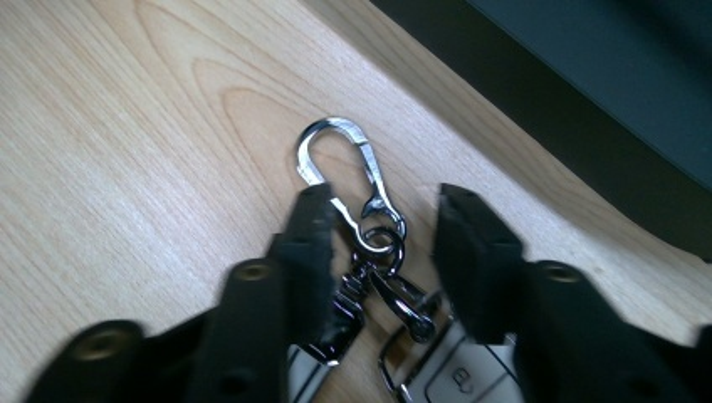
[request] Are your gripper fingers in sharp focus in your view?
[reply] No, they look blurry.
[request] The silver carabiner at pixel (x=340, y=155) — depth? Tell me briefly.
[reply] The depth is 116 millimeters.
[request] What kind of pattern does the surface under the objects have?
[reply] Wood grain
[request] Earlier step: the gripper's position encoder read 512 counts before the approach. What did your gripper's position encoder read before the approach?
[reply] 512 counts
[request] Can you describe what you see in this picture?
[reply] My black gripper fingers are positioned around a metal carabiner clip with key fobs attached, lying on a light wooden surface beside a dark object.
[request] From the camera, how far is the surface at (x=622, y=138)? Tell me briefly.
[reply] Estimated at 89 millimeters.
